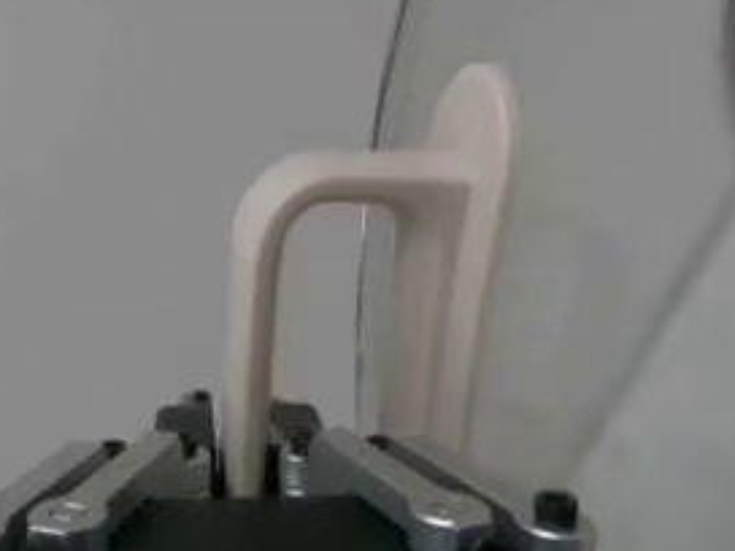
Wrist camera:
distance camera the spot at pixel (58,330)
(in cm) Around 62.0 cm.
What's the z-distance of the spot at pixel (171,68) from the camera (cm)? Somewhere near 54.7 cm.
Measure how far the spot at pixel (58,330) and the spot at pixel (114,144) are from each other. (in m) My estimate is 0.154 m.
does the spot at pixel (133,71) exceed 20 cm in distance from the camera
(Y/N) Y.
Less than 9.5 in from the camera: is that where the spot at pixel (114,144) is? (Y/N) N.
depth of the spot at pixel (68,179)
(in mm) 560 mm, roughly.
